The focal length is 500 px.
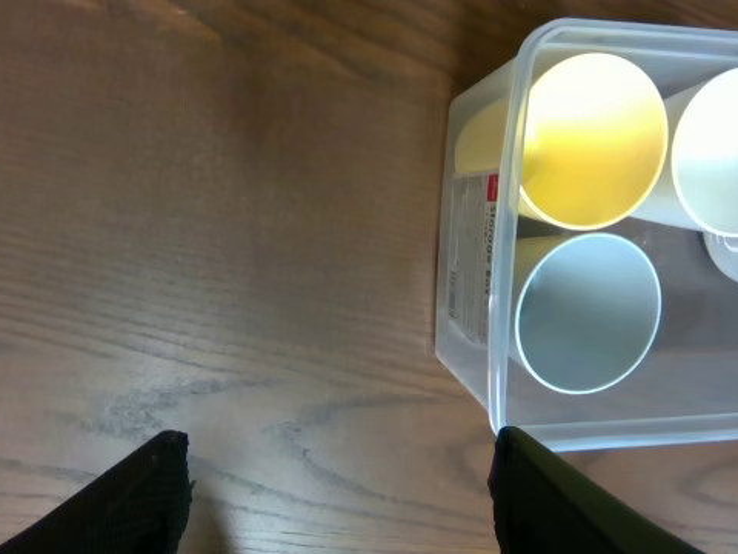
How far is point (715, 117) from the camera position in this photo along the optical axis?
247 mm

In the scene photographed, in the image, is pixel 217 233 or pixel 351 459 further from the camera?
pixel 351 459

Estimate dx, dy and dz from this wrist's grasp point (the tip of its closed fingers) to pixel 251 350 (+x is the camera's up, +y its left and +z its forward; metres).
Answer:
(-0.009, 0.061, 0.195)

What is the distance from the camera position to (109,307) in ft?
0.867

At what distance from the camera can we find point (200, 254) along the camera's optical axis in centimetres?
27.3

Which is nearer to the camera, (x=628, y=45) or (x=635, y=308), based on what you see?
(x=628, y=45)

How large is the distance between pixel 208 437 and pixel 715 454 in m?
0.376

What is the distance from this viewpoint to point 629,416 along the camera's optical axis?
280 mm

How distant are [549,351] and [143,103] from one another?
24.9cm

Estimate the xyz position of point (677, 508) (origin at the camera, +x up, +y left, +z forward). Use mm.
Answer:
(-176, -233, 395)

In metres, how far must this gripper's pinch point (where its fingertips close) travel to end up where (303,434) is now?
0.223

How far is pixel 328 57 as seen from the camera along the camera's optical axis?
27.6cm

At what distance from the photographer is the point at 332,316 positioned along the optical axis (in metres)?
0.300

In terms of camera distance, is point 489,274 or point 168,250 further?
point 168,250

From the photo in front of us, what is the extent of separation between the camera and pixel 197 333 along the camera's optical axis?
0.280 m

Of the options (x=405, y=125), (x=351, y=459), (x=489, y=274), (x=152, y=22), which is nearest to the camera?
(x=489, y=274)

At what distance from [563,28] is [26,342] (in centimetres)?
30.2

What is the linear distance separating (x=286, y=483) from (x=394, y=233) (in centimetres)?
16.9

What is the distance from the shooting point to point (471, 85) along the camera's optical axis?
0.302m

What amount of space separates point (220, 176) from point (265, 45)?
0.074 metres

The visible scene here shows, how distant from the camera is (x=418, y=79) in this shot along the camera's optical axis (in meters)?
0.292

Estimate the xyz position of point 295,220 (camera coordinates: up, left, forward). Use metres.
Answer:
(0.032, 0.043, 0.285)

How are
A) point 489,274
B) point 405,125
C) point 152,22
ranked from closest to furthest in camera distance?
point 489,274 < point 152,22 < point 405,125

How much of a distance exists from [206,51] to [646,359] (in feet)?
1.144

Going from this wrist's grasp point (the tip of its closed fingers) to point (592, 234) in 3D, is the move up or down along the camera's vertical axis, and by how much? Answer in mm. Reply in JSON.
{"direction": "up", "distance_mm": 53}

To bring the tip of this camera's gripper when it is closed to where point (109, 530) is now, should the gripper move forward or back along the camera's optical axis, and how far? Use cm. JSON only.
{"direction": "back", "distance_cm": 2.8}

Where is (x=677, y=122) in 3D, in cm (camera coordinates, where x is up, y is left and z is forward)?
(7.1, -14.1, 23.9)
